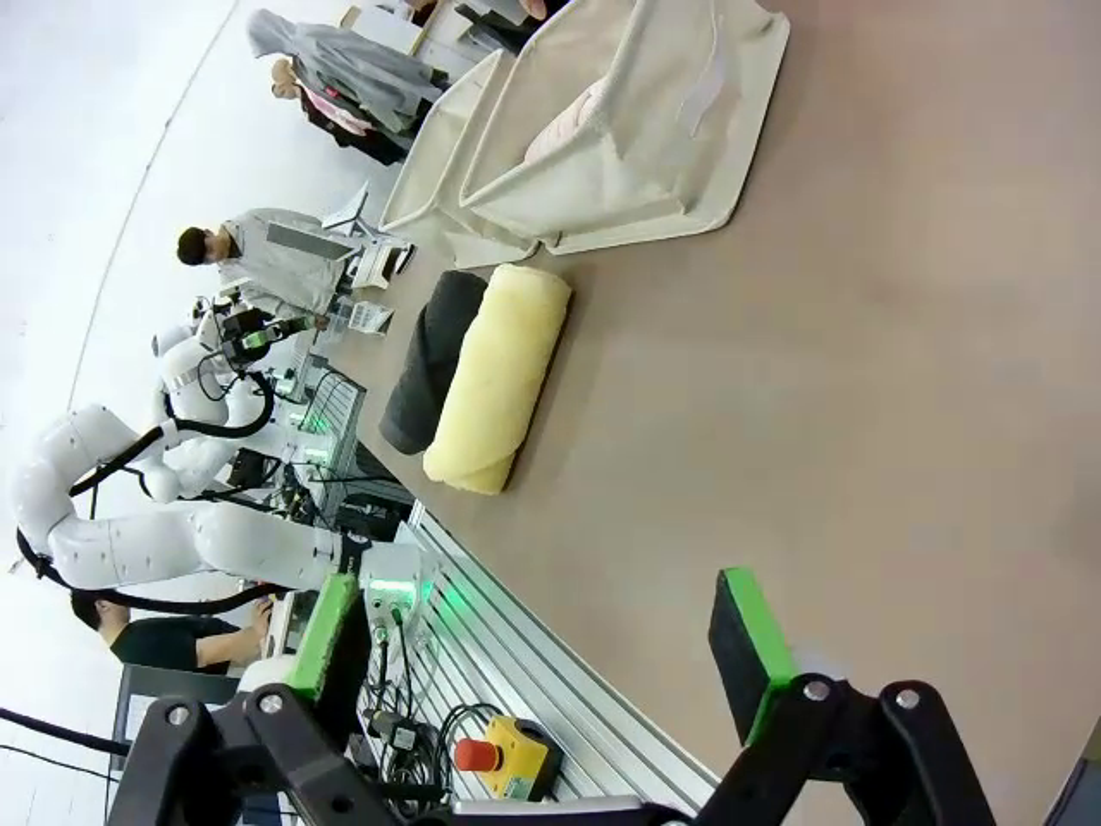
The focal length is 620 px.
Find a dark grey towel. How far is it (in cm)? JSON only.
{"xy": [410, 420], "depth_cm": 70.2}
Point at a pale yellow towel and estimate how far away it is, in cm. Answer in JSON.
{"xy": [510, 339], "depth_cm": 54.6}
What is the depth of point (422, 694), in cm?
93.5
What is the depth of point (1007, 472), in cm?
21.6
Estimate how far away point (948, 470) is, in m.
0.241
